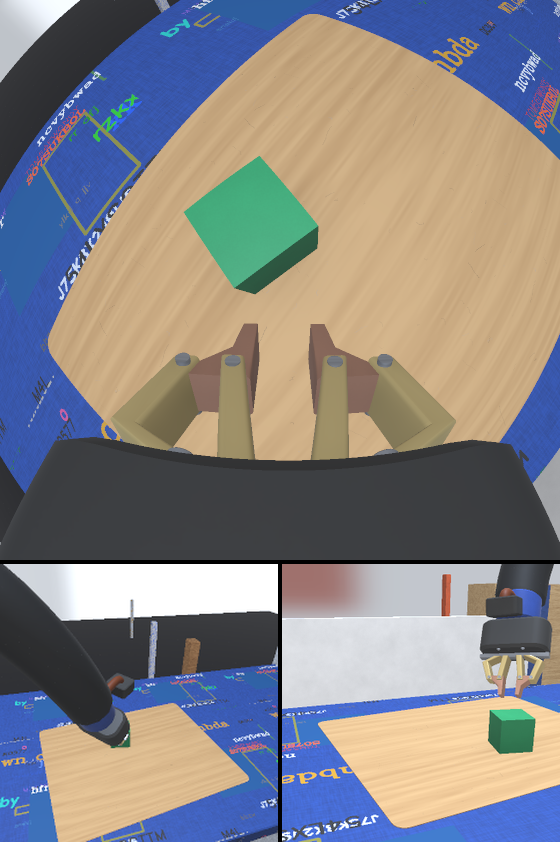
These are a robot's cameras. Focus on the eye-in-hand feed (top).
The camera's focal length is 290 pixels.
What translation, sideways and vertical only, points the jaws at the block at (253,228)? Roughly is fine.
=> Just 1 centimeter to the left and 3 centimeters up.
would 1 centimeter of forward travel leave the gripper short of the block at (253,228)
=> Yes.
